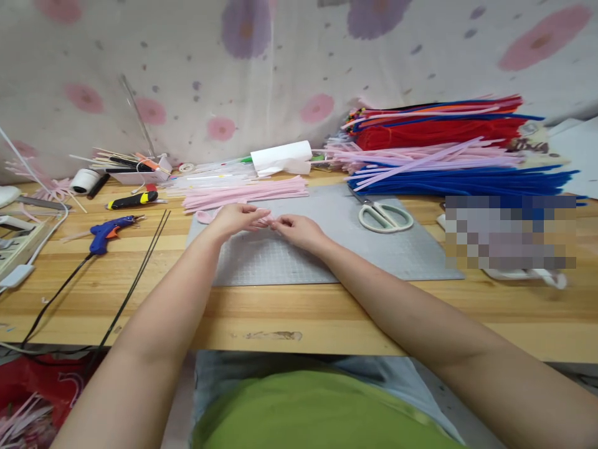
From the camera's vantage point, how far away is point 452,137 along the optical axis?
0.529m

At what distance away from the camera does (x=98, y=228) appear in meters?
0.340

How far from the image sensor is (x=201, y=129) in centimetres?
46.3

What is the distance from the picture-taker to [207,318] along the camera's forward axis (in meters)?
0.278

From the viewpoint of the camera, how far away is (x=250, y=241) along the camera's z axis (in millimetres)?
381

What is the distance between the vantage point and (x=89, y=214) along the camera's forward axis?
1.308 ft

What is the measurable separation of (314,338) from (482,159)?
0.569 meters

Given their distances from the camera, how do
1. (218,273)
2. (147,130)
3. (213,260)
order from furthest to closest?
(147,130), (218,273), (213,260)

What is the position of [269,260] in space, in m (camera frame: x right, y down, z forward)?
(-0.055, 0.087, 0.360)

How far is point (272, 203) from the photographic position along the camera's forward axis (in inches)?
18.58

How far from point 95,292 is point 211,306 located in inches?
8.92

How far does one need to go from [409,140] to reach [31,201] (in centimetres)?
104.3

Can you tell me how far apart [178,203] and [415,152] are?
1.838 feet

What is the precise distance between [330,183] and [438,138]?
22.9 cm

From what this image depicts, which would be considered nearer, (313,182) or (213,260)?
(213,260)

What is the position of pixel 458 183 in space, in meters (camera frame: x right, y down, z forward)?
(0.283, -0.103, 0.481)

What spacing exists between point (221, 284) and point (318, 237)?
192 mm

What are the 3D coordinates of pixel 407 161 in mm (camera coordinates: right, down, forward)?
(211, -174, 501)

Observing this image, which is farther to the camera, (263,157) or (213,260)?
(263,157)

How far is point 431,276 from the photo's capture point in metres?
0.385

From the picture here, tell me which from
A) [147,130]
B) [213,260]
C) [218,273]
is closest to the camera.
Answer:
[213,260]

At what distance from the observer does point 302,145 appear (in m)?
0.521

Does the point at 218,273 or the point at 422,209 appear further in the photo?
the point at 422,209
